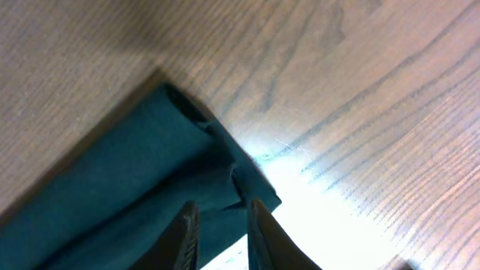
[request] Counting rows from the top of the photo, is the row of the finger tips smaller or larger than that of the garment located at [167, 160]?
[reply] The row number is larger for the finger tips.
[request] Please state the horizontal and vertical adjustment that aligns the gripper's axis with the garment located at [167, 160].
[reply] It's 4.1 centimetres to the left and 3.6 centimetres down in the gripper's frame.
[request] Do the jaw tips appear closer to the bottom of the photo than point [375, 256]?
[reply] No.
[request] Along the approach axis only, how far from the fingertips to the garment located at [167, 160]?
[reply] Close to 9.7 centimetres.
